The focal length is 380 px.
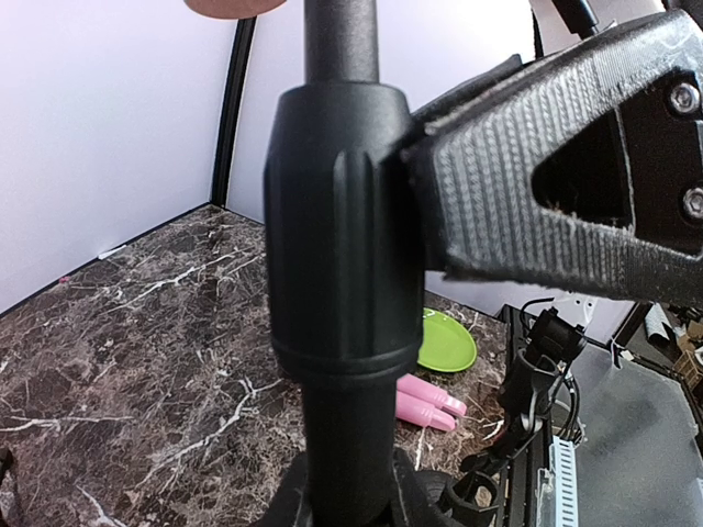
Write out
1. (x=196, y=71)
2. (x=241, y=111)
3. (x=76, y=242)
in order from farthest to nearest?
1. (x=241, y=111)
2. (x=196, y=71)
3. (x=76, y=242)

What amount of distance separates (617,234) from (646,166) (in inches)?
1.12

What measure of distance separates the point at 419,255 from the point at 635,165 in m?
0.06

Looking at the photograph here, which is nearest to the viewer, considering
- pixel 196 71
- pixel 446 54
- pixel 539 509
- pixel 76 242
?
pixel 539 509

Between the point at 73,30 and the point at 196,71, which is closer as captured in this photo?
the point at 73,30

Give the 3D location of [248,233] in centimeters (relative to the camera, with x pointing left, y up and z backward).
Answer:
(19.5, 6.7, -76.9)

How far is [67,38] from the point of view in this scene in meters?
0.36

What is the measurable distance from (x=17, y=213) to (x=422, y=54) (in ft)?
2.42

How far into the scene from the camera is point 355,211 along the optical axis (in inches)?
1.79

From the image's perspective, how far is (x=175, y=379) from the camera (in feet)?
1.38

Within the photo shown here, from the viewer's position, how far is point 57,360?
1.240 ft

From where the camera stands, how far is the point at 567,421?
0.50 metres

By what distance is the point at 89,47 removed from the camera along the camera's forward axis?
1.336 ft

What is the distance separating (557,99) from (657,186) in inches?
1.57

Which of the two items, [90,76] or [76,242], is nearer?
[90,76]

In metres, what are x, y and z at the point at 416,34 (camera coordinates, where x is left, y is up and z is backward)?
(-0.140, 0.434, -0.610)

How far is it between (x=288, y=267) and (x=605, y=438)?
67.5 centimetres

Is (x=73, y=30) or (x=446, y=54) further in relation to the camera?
(x=446, y=54)

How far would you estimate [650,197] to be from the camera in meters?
0.06

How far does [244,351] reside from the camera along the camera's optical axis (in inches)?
19.36

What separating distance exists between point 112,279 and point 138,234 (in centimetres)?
17.8

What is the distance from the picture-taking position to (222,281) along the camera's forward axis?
2.002ft

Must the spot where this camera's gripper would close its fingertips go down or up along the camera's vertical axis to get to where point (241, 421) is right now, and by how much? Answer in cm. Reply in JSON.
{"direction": "down", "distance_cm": 12.5}

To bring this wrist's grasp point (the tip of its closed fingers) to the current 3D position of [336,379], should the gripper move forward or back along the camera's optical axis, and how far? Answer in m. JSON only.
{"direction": "back", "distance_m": 0.042}

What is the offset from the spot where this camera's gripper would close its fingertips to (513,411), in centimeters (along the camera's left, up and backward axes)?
(-13.3, -6.1, -16.9)

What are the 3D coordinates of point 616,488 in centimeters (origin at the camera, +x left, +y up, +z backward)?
(-40.7, -33.0, -38.6)

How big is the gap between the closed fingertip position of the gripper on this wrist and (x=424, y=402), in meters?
0.39
